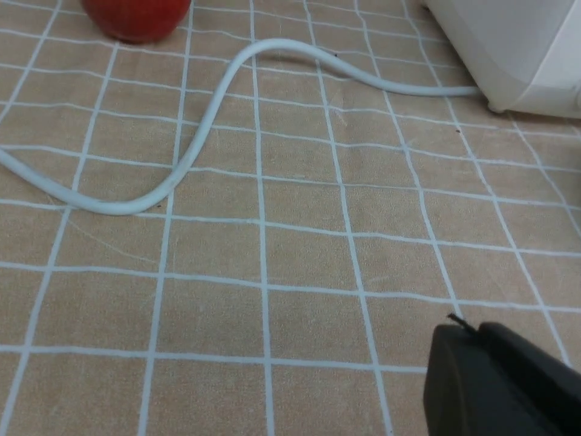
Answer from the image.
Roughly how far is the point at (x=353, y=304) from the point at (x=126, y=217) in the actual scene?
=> The distance from the point at (x=353, y=304) to the point at (x=126, y=217) is 119 mm.
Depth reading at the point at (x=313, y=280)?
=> The estimated depth of the point at (x=313, y=280) from the camera is 268 mm.
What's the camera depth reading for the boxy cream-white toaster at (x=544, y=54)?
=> Measured from the camera, the boxy cream-white toaster at (x=544, y=54) is 347 mm away.
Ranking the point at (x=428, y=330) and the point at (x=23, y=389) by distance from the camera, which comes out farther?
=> Of the point at (x=428, y=330) and the point at (x=23, y=389), the one with the larger depth is the point at (x=428, y=330).
